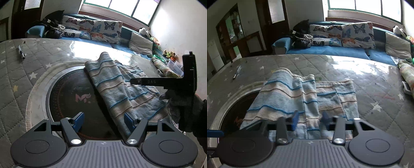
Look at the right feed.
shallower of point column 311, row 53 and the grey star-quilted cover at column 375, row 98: The grey star-quilted cover at column 375, row 98
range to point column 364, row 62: 30.3 cm
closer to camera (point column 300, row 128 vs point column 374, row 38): Point column 300, row 128
